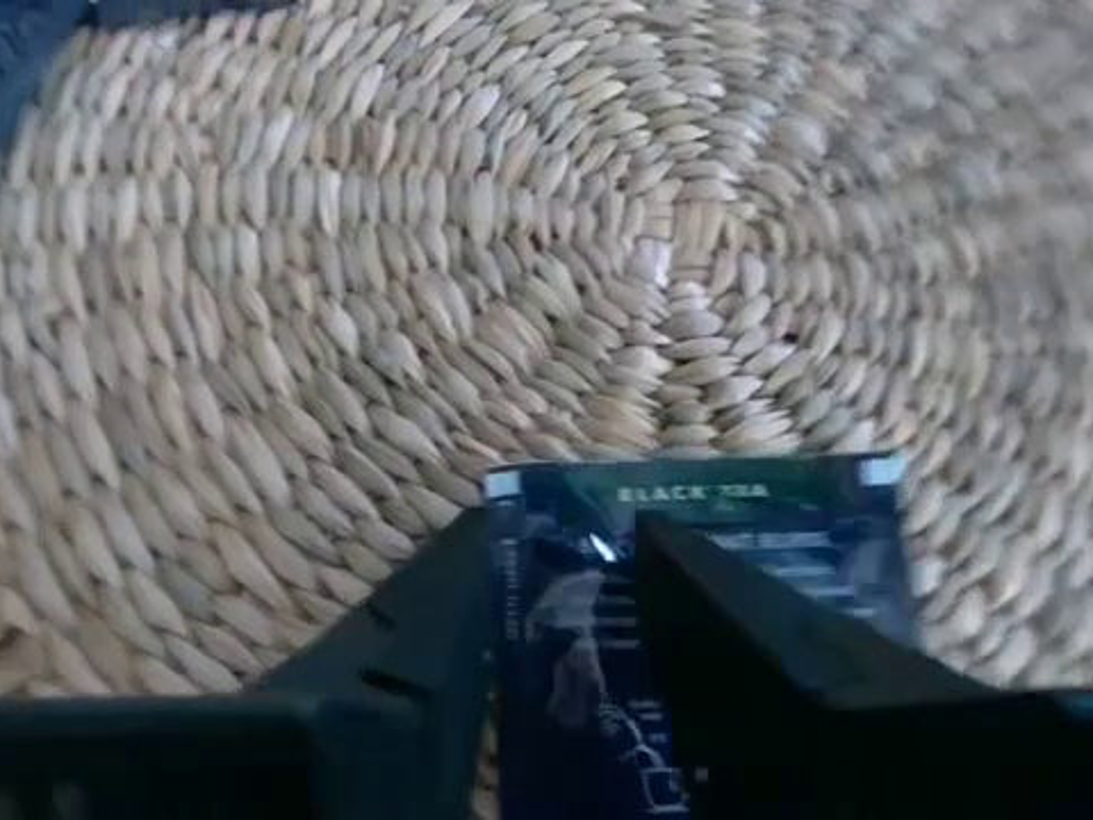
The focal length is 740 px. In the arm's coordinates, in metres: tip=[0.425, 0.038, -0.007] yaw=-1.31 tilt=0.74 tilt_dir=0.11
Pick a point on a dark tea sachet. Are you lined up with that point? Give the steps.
Dark tea sachet: at (809, 568)
Going straight down, the gripper lands at: (574, 538)
Offset right in the picture ~ 0.027 m
Offset up in the picture ~ -0.006 m
Picture right, in the arm's axes = (cos(yaw), sin(yaw)) = (cos(-1.31), sin(-1.31)) = (0.258, -0.966)
Picture up, in the arm's axes = (-sin(yaw), cos(yaw)) = (0.966, 0.258)
Move = offset right * picture right + offset up * picture up = 0.027 * (0.258, -0.966) + (-0.006) * (0.966, 0.258) = (0.001, -0.028) m
New position = tip + move = (0.425, 0.038) + (0.001, -0.028) = (0.426, 0.010) m
Length of the move = sqrt(0.001**2 + (-0.028)**2) = 0.028 m
Lined up (within 0.02 m)? 0.028 >= 0.02, so no
